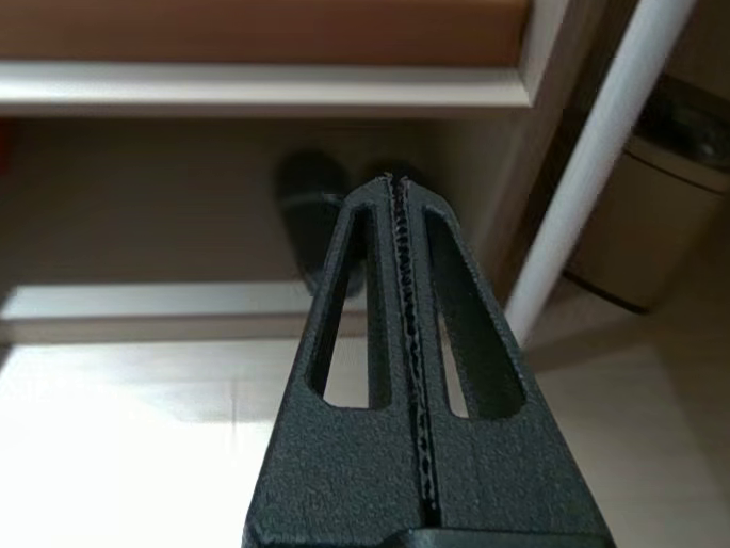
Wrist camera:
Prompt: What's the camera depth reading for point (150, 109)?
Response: 63.6 centimeters

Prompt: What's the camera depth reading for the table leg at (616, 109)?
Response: 60.1 centimeters

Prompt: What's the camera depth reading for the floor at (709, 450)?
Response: 94.5 centimeters

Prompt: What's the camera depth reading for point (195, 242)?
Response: 98.2 centimeters

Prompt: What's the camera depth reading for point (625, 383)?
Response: 99.4 centimeters

